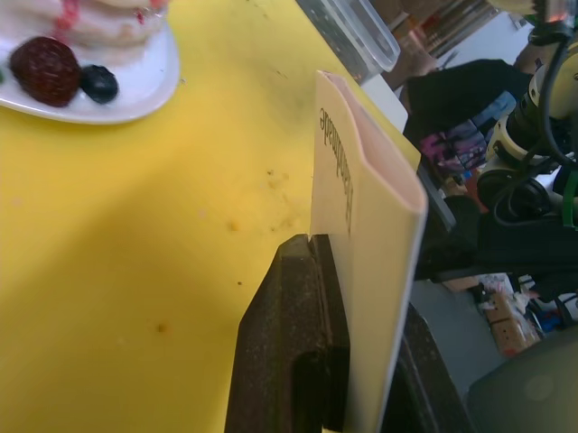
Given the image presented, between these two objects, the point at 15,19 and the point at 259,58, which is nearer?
the point at 15,19

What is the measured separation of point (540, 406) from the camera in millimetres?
216

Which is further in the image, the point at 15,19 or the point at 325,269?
the point at 15,19

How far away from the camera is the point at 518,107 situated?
31.2 centimetres

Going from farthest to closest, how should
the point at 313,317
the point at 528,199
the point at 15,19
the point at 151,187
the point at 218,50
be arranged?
the point at 528,199 → the point at 218,50 → the point at 151,187 → the point at 15,19 → the point at 313,317

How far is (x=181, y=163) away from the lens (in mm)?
166

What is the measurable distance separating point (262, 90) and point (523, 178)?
0.245 metres

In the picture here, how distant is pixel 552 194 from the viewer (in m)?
0.315

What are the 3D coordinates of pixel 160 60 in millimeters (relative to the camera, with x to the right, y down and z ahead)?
(-61, -73, 166)

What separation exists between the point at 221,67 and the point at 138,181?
0.118 metres

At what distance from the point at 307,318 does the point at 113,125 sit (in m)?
0.131

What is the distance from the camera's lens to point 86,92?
0.130 m

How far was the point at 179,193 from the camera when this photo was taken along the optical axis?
6.20 inches

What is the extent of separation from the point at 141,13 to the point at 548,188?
34.6 cm

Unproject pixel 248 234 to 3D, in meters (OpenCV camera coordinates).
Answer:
(-0.020, 0.009, 0.178)

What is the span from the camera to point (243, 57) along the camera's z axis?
0.840 feet

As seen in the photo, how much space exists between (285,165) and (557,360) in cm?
21.7

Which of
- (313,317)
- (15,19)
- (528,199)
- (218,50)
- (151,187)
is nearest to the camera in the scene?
(313,317)

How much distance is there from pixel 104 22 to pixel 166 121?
5.2cm

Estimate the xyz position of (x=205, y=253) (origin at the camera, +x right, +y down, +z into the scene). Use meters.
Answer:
(-0.036, 0.016, 0.152)

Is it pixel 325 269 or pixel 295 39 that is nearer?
pixel 325 269

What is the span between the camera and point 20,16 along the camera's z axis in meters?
0.115

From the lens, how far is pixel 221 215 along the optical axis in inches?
6.71
